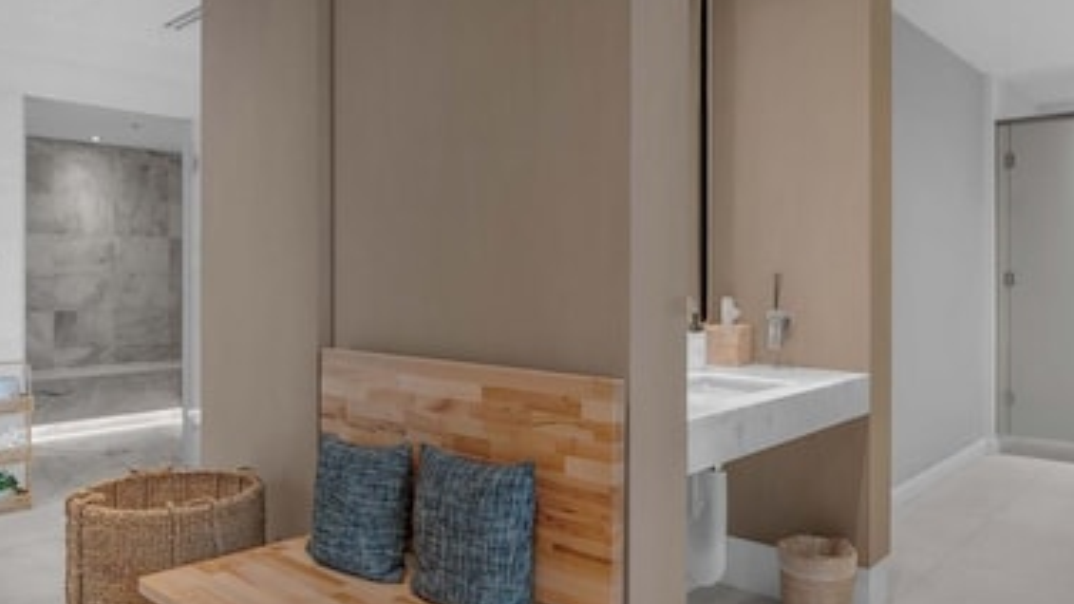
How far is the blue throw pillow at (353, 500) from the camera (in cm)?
227.9
